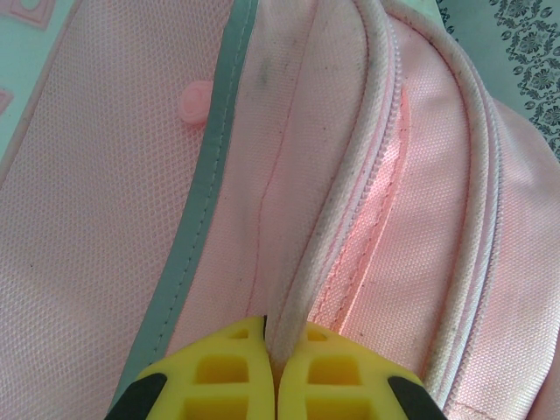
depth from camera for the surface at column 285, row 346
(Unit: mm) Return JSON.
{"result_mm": 73}
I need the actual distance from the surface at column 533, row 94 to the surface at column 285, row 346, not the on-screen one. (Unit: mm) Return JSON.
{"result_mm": 655}
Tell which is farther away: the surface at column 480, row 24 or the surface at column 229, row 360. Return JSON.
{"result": "surface at column 480, row 24"}
